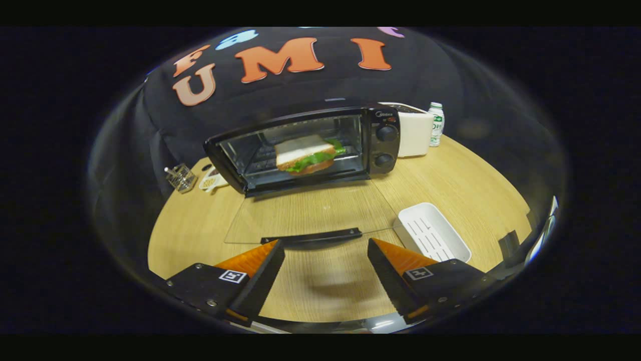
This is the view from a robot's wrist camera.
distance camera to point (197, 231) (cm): 31.0
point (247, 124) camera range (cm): 24.5
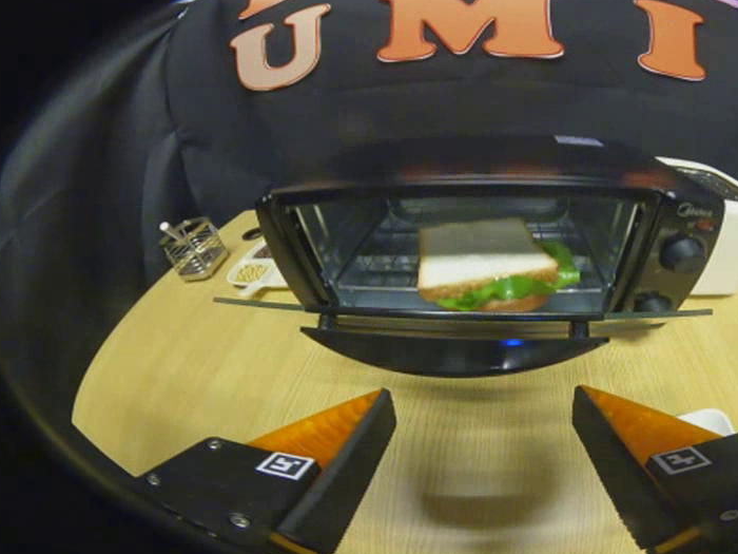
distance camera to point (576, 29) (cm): 39.8
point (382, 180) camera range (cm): 24.6
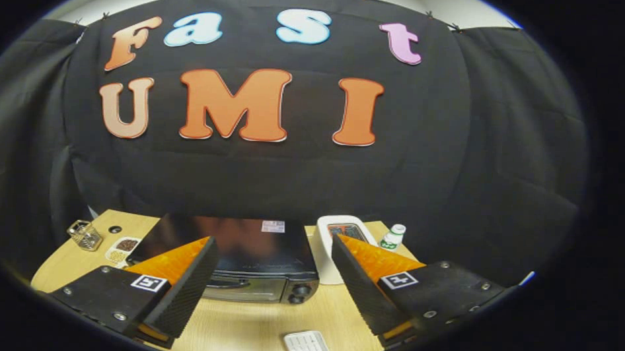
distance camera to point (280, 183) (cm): 77.2
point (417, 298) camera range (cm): 6.2
